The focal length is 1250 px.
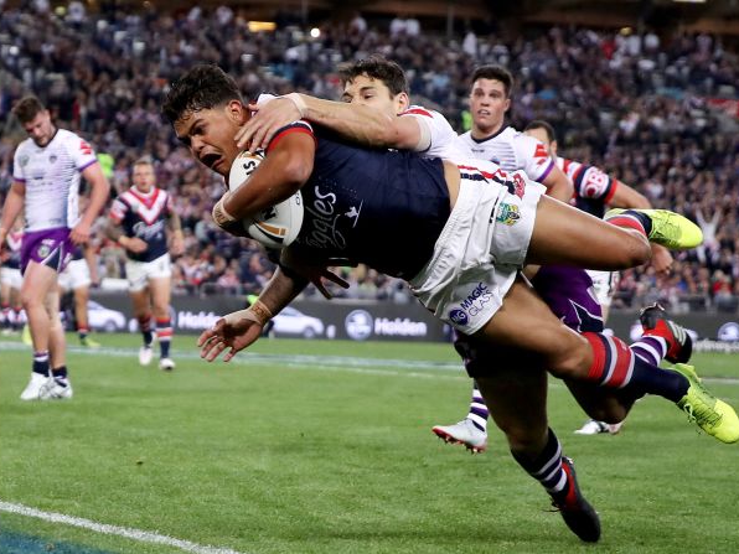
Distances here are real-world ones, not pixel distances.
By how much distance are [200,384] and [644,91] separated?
28.3 meters

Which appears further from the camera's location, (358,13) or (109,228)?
(358,13)

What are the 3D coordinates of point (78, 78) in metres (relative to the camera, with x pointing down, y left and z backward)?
(-5.09, 7.45, -32.42)

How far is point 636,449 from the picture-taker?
30.7 feet

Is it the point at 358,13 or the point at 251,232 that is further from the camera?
the point at 358,13

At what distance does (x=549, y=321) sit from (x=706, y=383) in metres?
10.8

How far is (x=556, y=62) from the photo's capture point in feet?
131

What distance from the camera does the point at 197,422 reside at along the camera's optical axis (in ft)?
35.0

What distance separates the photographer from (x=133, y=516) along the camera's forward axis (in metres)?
6.25

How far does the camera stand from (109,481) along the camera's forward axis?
736 cm

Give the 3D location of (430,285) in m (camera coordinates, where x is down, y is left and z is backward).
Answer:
(0.04, -0.26, -5.32)

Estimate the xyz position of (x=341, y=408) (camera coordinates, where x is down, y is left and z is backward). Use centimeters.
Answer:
(127, 27, -1214)

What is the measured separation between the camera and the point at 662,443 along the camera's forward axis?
977 cm

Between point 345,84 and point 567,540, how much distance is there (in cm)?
263

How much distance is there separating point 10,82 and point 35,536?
1083 inches

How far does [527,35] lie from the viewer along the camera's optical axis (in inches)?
1798

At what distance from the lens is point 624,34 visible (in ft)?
156

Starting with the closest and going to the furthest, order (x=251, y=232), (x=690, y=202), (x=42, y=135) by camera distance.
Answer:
(x=251, y=232), (x=42, y=135), (x=690, y=202)

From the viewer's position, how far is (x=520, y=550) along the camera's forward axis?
5628mm

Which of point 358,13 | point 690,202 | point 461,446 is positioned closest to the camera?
point 461,446

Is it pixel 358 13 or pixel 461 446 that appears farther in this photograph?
pixel 358 13

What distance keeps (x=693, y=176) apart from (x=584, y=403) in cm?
2854

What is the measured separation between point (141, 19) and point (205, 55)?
2350mm
